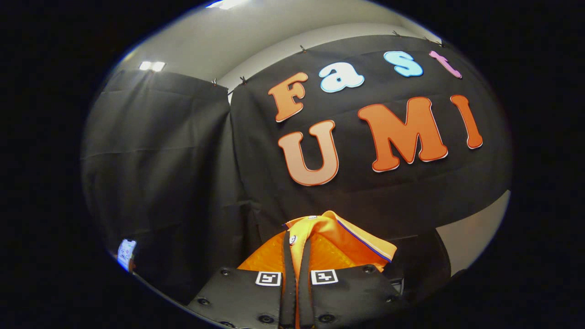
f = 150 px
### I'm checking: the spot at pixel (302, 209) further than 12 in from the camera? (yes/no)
yes

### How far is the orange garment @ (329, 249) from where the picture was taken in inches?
3.9 in

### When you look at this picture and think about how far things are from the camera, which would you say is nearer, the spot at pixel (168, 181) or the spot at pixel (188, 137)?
the spot at pixel (168, 181)

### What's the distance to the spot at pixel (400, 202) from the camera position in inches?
19.7 in

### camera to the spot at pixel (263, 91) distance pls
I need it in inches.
37.2 in

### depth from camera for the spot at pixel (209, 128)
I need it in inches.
31.1 in

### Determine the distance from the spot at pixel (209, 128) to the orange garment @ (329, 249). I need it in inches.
38.2 in

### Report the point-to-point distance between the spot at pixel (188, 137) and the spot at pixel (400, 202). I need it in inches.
43.1 in

